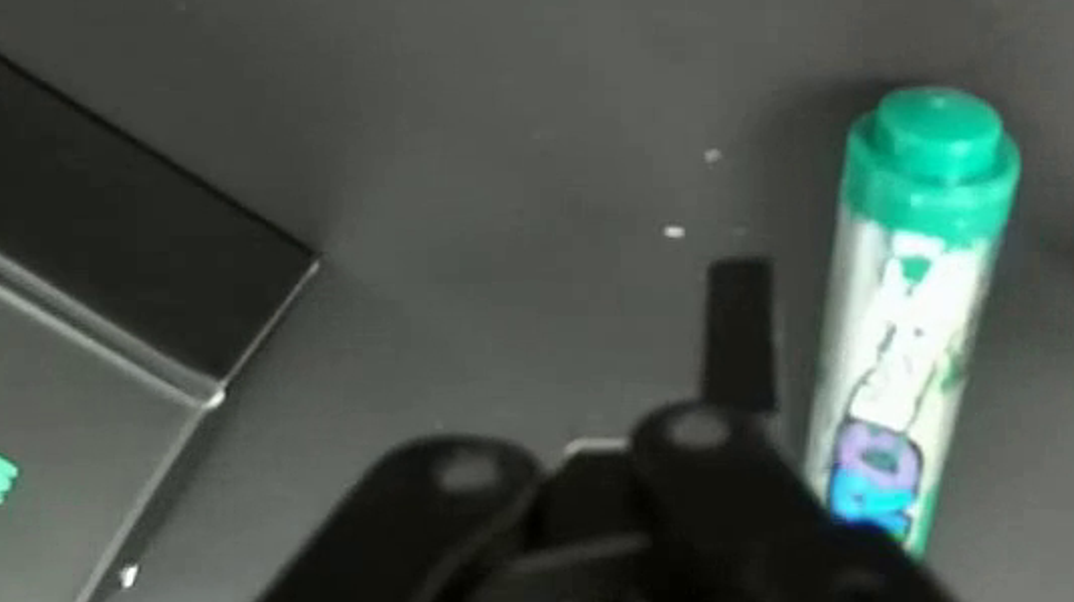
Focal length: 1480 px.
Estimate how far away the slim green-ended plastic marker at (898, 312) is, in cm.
17.9
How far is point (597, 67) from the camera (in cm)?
18.7
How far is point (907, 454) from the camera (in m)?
0.188
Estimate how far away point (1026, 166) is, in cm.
18.5
